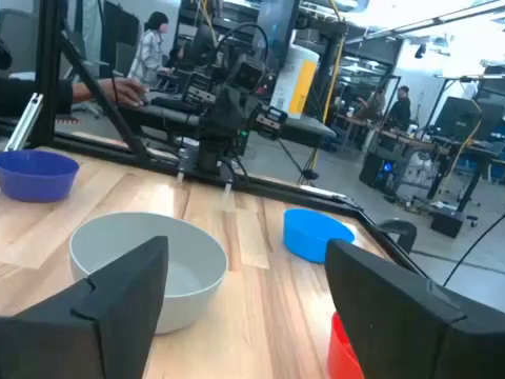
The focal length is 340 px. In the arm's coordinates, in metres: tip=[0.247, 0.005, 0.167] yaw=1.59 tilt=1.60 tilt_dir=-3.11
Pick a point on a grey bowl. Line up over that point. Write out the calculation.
Grey bowl: at (115, 232)
Going straight down, the gripper lands: below the image
Error right in the image ≈ -0.101 m
Error up in the image ≈ 0.262 m
Image right, in the arm's axes = (cos(yaw), sin(yaw)) = (cos(1.59), sin(1.59)) = (-0.019, 1.000)
Image up, in the arm's axes = (-sin(yaw), cos(yaw)) = (-1.000, -0.019)
Move = error right × image right + error up × image up = -0.101 × (-0.019, 1.000) + 0.262 × (-1.000, -0.019) = (-0.260, -0.106) m
New position = tip + move = (0.247, 0.005) + (-0.260, -0.106) = (-0.013, -0.101) m
Distance to move = √((-0.260)² + (-0.106)²) = 0.281 m
Lined up already (within 0.02 m)? 0.281 ≥ 0.02, so no
